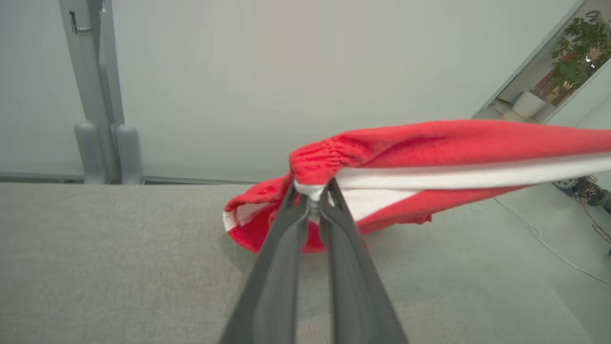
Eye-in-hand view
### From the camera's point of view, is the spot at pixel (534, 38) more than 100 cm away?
nope

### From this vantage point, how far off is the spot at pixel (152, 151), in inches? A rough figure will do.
20

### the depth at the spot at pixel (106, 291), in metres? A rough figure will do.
0.18

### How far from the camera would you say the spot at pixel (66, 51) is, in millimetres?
336

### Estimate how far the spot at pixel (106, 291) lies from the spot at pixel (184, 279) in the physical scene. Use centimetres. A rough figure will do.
6

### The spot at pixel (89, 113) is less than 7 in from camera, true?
nope

